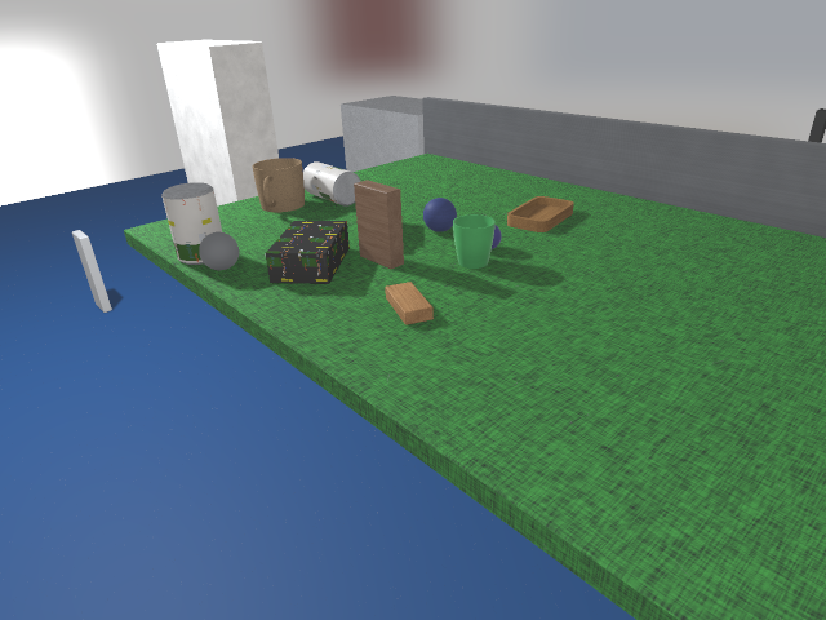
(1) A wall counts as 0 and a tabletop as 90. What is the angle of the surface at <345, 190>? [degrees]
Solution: 0
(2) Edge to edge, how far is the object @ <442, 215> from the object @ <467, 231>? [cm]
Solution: 9
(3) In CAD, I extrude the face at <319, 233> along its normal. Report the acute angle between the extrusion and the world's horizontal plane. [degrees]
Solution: 90
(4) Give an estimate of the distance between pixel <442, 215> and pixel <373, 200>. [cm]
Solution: 16
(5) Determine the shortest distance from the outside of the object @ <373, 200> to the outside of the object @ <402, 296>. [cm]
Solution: 9
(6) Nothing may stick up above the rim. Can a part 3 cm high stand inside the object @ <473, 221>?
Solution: Yep.
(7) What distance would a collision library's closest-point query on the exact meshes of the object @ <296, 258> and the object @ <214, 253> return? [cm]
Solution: 6
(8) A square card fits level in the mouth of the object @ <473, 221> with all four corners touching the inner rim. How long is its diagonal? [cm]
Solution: 6
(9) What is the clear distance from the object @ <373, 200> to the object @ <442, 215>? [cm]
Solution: 11
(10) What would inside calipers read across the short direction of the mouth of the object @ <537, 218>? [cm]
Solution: 6
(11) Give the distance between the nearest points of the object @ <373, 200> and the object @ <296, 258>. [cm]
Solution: 2
